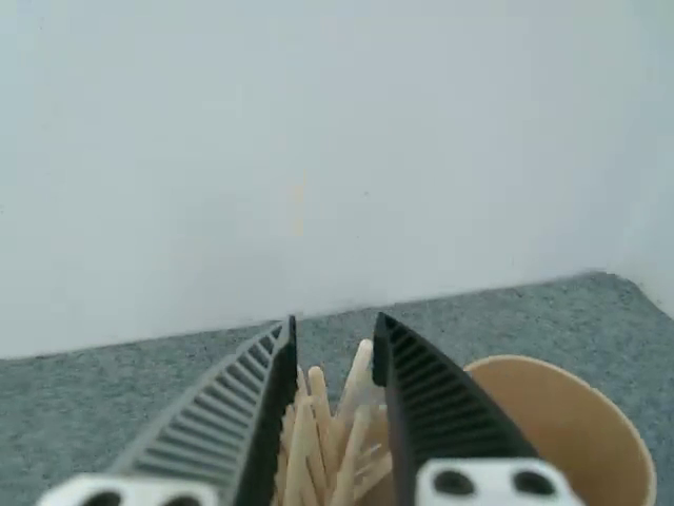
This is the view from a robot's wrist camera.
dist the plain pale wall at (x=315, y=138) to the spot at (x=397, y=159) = 8.3 centimeters.
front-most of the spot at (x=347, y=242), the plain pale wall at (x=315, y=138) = The plain pale wall at (x=315, y=138).
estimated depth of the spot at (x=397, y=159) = 41.3 centimeters.
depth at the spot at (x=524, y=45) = 39.5 centimeters.
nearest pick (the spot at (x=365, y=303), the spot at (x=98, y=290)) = The spot at (x=98, y=290).
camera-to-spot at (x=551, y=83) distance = 43.0 centimeters.
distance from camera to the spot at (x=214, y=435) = 8.3 centimeters.
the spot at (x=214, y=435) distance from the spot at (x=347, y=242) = 36.7 centimeters.
